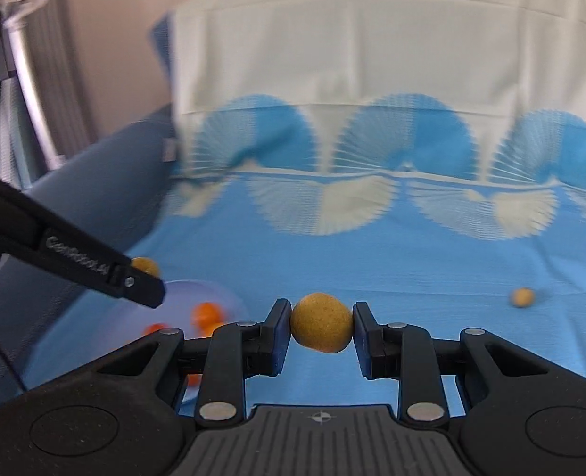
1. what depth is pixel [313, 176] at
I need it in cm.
roughly 62.5 cm
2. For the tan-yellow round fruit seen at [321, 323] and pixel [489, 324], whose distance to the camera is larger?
pixel [489, 324]
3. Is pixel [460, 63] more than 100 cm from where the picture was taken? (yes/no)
no
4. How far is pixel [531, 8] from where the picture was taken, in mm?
roughly 421 mm
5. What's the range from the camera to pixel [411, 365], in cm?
roughly 7.6 cm
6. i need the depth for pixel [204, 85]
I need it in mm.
roughly 638 mm
